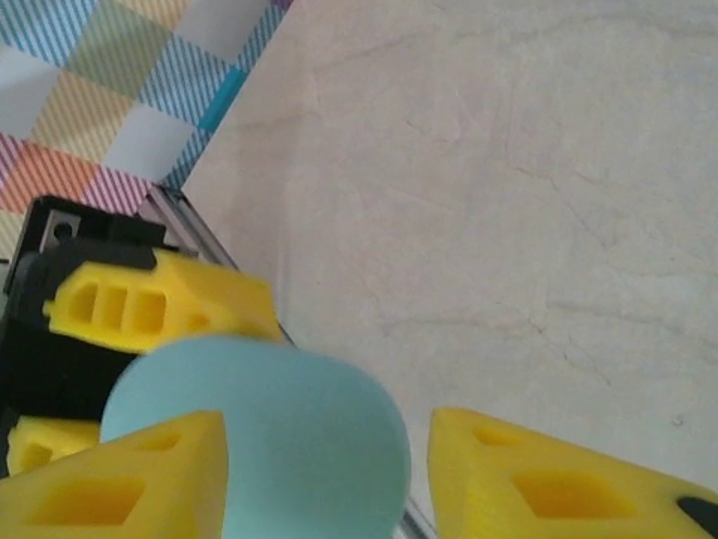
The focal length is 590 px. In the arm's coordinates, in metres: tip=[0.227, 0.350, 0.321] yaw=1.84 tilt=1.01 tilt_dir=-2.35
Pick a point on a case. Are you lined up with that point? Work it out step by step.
Case: at (280, 457)
Where the gripper would land if lowered straight down: (400, 439)
Error right in the image ≈ -0.014 m
Error up in the image ≈ -0.003 m
Image right, in the arm's axes = (cos(yaw), sin(yaw)) = (cos(1.84), sin(1.84)) = (-0.266, 0.964)
Image up, in the arm's axes = (-sin(yaw), cos(yaw)) = (-0.964, -0.266)
Move = error right × image right + error up × image up = -0.014 × (-0.266, 0.964) + (-0.003) × (-0.964, -0.266) = (0.007, -0.013) m
Goal = tip + move = (0.227, 0.350) + (0.007, -0.013) = (0.234, 0.337) m
Distance to move = √(0.007² + (-0.013)²) = 0.015 m
Lined up (within 0.02 m)? 0.015 < 0.02, so yes
